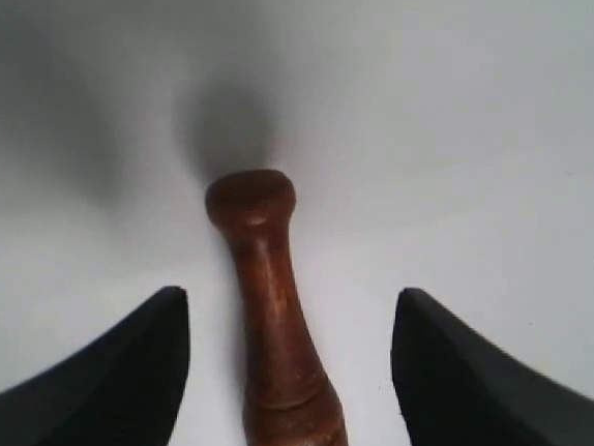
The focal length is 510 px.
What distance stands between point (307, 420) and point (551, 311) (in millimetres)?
109

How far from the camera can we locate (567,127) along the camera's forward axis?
0.18 m

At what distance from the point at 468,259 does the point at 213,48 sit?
0.11 metres

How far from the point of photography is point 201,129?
14.4cm

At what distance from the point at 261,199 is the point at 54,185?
0.188 feet

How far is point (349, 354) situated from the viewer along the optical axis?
0.588 feet

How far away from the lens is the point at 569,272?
19.5 centimetres

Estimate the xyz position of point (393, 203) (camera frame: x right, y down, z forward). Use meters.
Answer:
(0.032, -0.006, 0.167)

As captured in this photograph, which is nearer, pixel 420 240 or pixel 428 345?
pixel 428 345

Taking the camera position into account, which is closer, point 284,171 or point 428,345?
point 428,345

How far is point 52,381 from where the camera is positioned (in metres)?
0.07

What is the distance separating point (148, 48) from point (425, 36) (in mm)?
82

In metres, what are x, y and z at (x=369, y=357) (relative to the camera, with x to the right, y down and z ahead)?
(0.026, 0.047, 0.182)

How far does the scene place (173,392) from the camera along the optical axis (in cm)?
8.6

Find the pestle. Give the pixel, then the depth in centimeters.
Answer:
[277, 343], 14.4 centimeters

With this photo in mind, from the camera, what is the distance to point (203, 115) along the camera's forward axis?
0.471ft

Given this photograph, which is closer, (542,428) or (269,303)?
(542,428)

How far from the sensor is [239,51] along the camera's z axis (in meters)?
0.14
